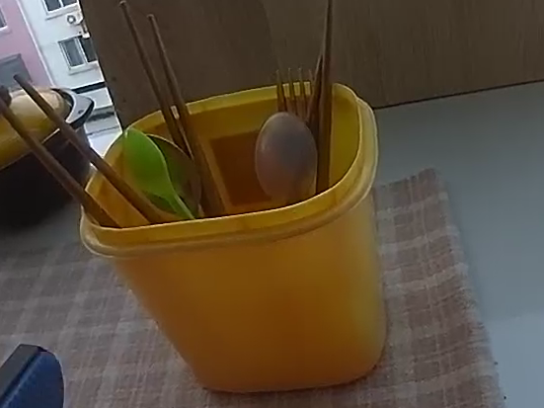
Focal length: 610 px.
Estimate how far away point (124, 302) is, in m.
0.432
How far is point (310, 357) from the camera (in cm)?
31.3
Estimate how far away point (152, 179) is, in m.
0.327
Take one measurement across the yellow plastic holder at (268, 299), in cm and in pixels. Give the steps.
True size ≈ 17.1 cm
Edge pixels: (223, 95), (238, 391)
Size in the image = sqrt((238 - 223)^2 + (391 - 95)^2) = 296 px
